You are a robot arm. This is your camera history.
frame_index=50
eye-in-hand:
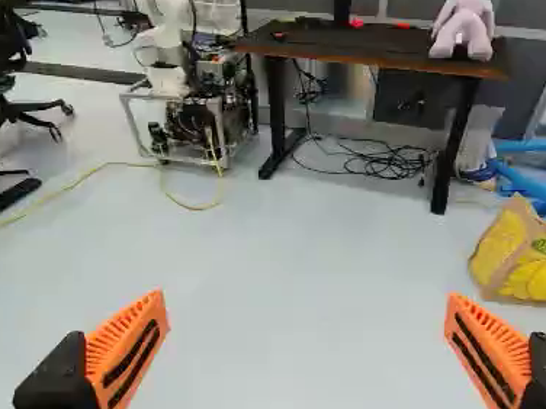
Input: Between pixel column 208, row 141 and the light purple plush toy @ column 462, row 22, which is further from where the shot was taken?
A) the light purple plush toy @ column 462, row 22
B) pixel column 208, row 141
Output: B
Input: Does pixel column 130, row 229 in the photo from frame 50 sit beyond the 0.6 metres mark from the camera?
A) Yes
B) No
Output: A
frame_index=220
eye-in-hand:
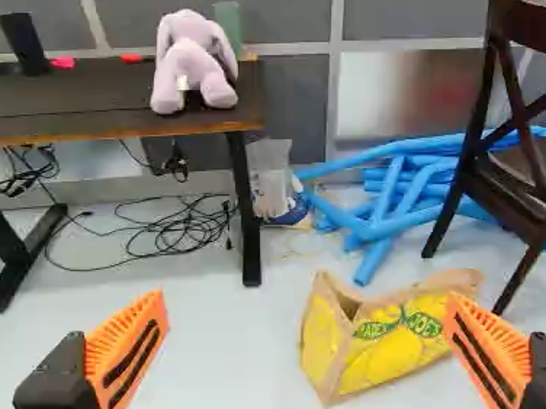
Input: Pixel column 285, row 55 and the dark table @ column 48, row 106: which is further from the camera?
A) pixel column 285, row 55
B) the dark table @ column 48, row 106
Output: A
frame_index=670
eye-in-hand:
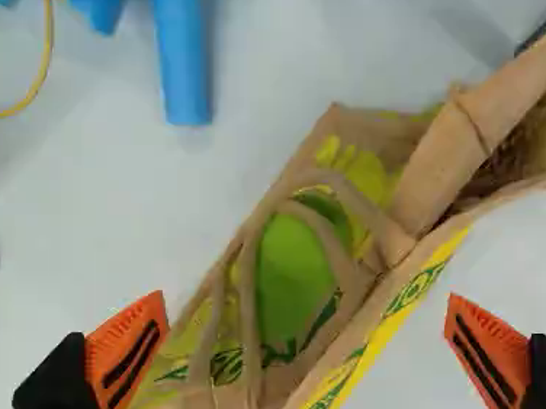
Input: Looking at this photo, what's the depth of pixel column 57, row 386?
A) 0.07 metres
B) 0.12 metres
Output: B
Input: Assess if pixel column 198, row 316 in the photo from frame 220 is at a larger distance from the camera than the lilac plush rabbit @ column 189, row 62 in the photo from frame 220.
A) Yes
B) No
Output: A
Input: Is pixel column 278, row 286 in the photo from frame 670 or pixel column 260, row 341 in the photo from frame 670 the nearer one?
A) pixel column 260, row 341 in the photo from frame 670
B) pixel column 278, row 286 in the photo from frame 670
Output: A
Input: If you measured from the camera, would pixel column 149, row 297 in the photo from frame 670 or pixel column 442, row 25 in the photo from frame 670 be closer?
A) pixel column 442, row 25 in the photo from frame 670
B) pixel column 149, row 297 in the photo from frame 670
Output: B
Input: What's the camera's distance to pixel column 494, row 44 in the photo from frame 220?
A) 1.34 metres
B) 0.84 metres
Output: B
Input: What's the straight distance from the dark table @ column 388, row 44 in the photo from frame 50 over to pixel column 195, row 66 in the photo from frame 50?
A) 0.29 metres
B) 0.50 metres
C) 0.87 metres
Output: C
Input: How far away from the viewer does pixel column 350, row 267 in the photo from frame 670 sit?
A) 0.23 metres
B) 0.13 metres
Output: A
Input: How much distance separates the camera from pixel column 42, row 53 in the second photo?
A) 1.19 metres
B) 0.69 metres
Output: A
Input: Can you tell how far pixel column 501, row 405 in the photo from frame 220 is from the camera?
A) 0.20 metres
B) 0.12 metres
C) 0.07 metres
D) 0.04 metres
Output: B
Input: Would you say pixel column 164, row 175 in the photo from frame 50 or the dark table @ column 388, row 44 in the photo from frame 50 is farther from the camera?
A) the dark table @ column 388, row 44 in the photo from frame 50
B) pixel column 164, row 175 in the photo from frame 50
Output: B
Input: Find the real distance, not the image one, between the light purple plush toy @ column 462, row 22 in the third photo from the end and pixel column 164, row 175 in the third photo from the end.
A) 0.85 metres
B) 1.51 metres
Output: B
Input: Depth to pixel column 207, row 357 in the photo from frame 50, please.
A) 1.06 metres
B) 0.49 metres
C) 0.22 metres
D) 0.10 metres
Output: A
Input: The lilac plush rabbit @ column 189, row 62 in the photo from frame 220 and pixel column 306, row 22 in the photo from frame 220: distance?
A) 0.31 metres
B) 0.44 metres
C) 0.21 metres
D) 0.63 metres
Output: D
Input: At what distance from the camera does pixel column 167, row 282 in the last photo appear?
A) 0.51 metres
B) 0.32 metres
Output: A
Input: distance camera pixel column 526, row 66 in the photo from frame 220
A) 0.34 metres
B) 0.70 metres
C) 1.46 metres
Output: C
